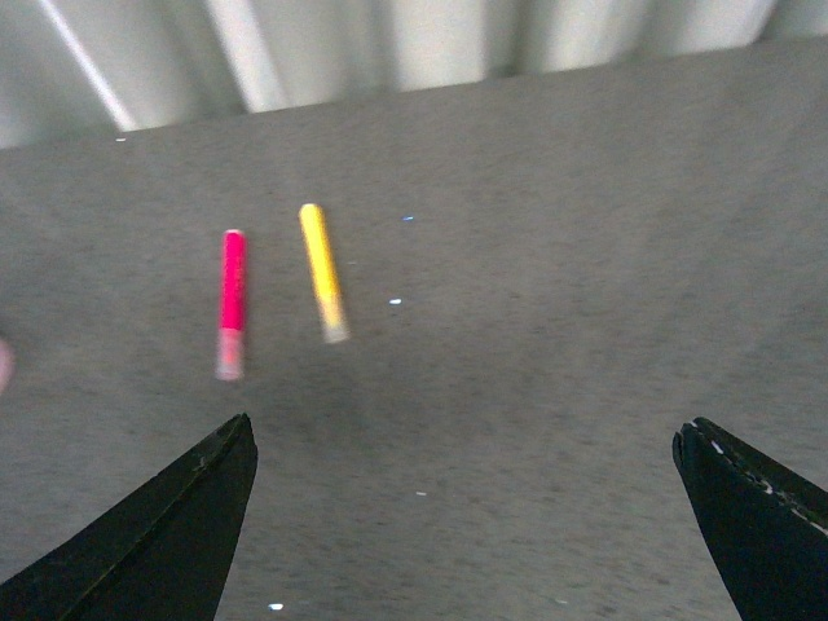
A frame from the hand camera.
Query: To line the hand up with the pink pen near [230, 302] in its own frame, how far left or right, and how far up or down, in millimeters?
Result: left 149 mm and down 117 mm
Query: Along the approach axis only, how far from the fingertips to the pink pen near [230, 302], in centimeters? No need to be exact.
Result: 27 cm
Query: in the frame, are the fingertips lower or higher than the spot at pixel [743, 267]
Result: lower
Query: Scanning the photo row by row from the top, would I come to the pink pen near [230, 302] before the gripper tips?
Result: yes
